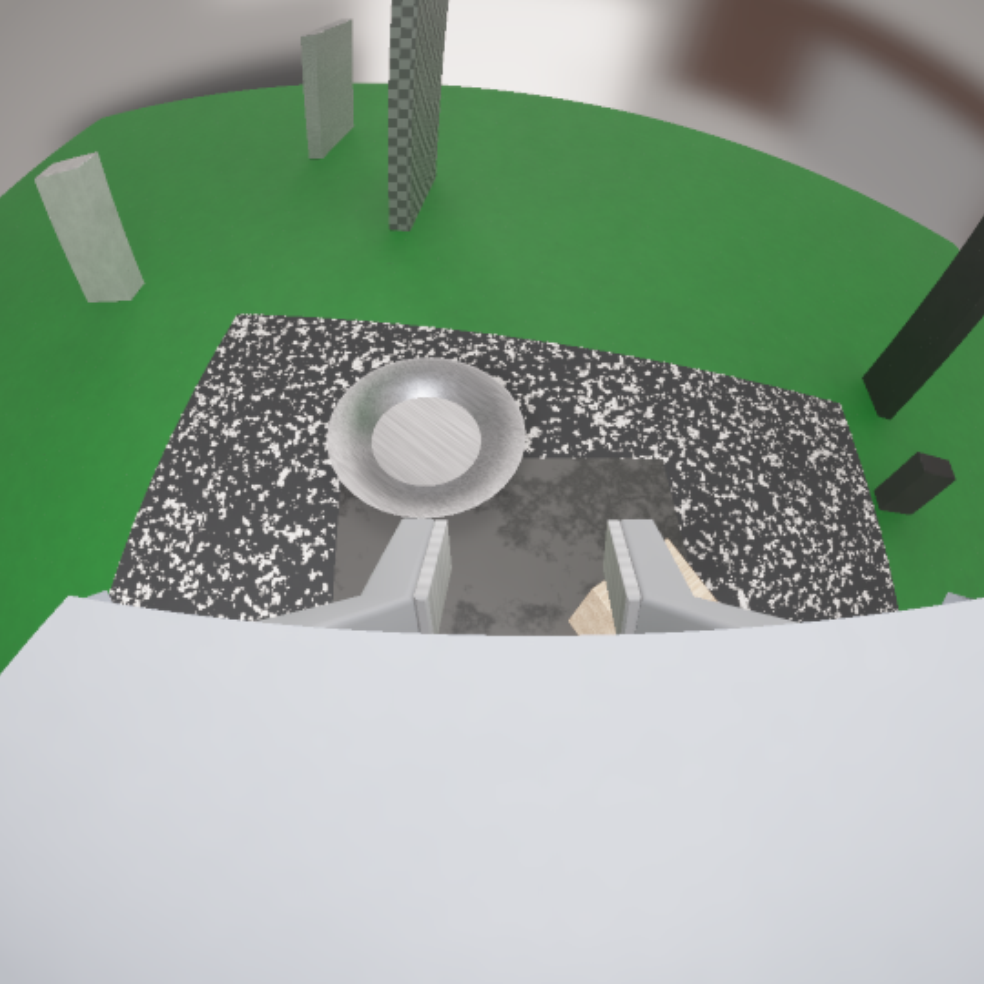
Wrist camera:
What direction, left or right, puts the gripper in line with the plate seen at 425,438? Left.
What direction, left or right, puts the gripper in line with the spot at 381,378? Left.
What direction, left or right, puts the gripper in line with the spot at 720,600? Right.
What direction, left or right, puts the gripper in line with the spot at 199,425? Left.
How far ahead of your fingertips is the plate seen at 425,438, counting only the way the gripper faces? Still 31.5 cm.
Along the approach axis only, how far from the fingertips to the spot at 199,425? Something like 30.4 cm.
